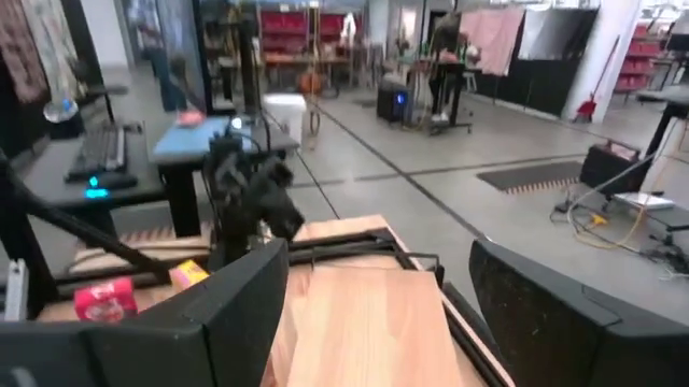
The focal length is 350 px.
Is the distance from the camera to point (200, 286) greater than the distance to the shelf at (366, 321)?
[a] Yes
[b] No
b
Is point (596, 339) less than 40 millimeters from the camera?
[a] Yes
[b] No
b
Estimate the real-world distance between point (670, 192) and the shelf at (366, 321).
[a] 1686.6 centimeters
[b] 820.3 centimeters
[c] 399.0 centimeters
c
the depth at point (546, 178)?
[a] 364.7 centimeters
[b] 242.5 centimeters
a
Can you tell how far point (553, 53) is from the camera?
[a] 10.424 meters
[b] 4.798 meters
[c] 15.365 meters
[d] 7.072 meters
b
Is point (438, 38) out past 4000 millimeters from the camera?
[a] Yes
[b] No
a
